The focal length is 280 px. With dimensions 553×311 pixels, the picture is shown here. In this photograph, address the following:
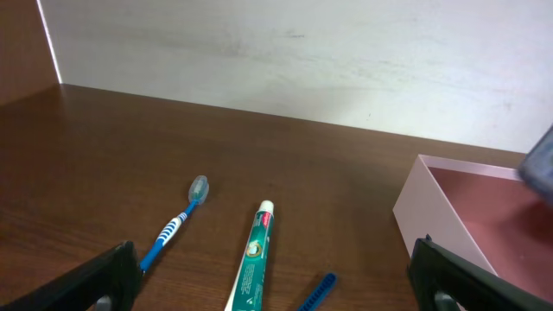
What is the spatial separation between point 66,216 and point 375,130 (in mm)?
564

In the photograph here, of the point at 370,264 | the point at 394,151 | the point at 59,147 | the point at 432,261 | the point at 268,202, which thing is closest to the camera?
the point at 432,261

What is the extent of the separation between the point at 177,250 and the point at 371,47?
19.11 inches

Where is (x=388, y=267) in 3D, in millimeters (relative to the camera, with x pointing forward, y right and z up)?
(306, 121, -122)

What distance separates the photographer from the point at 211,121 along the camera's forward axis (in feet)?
1.844

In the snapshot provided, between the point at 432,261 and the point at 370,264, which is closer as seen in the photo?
the point at 432,261

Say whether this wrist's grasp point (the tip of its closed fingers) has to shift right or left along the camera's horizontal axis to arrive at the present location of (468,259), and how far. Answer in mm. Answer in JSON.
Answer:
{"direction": "right", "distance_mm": 160}

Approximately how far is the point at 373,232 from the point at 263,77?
15.16 inches

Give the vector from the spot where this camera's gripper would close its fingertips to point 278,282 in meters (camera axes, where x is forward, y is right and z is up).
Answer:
(0.178, 0.002, -0.090)

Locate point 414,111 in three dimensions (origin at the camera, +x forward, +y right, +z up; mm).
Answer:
(592, 290, 94)

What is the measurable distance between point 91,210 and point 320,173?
0.314 metres

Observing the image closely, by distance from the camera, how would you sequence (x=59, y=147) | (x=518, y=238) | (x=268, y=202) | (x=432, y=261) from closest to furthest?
(x=432, y=261) → (x=268, y=202) → (x=518, y=238) → (x=59, y=147)

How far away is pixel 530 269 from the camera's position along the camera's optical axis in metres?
0.325

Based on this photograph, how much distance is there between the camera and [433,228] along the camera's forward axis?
293mm

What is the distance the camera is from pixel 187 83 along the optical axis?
2.010 ft

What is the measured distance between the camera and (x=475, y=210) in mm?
370

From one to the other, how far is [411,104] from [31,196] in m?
0.646

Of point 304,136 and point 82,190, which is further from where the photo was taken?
point 304,136

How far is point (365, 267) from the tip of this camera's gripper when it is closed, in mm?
243

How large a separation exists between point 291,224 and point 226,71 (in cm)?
38.0

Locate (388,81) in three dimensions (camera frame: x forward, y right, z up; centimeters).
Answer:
(56.6, 22.4, 15.1)

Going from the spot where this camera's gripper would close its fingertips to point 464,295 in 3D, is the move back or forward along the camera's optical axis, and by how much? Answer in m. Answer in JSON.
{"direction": "back", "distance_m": 0.026}

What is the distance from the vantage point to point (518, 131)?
59.1 centimetres

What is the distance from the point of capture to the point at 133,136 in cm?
47.9

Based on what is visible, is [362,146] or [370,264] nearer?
[370,264]

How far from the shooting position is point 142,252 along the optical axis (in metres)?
0.283

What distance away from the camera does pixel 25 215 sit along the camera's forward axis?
30.5 centimetres
